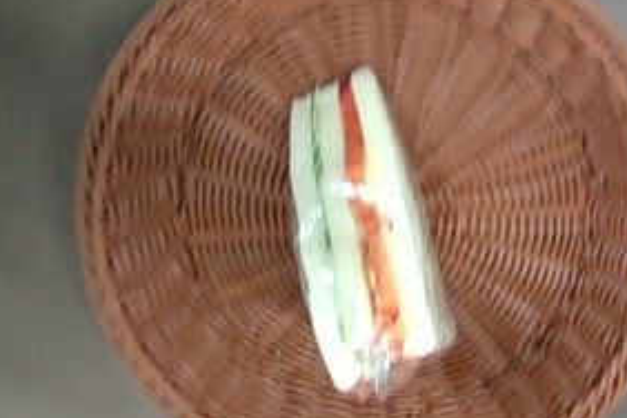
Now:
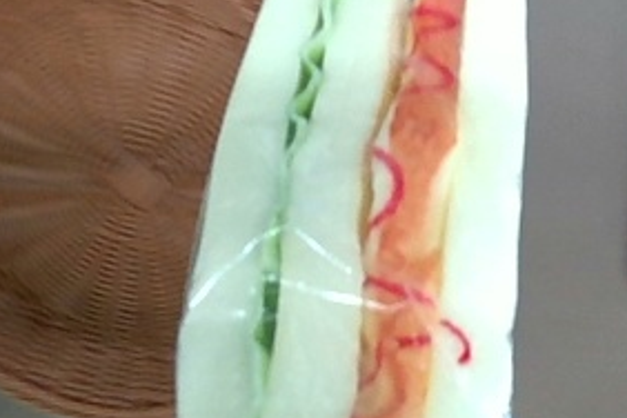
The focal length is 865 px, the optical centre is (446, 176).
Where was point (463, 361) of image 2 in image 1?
moved
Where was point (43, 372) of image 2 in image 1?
[179, 366]
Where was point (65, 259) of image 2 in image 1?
[254, 251]
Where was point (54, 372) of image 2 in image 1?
[190, 370]
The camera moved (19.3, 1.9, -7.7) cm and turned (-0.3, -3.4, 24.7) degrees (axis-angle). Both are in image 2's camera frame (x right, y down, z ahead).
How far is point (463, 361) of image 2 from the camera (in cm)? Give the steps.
Match in image 1: it moved, so can't triangulate
Depth by eye ≈ 13.1 cm
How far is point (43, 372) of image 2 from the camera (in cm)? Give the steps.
Match in image 1: (179, 366)
Lens distortion: small
Without the rotation = (179, 366) rotated by (0.3, 3.4, -24.7) degrees = (334, 441)
Disparity in x = 334 − 43 = 291 px
Pixels from centre = 334 − 446 = -112 px
Depth = (focal length × move right − pixels from centre × move ahead) / disparity = (865 × 19.3 − (-112) × (-7.7)) / 291 = (16694.5 − 862.4) / 291 = 15832.1 / 291 = 54.4 cm
